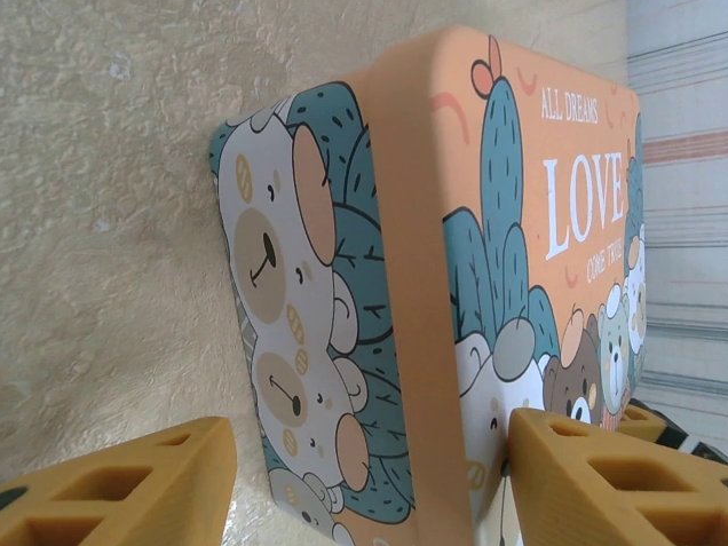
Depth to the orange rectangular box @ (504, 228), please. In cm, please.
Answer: 9.1 cm.
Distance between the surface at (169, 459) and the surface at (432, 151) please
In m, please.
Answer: 0.066 m.
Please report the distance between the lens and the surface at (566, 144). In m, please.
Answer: 0.118 m.
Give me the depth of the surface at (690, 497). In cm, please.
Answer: 5.9 cm.
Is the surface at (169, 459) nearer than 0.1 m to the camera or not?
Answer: Yep.
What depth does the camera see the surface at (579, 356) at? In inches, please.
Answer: 5.2 in.
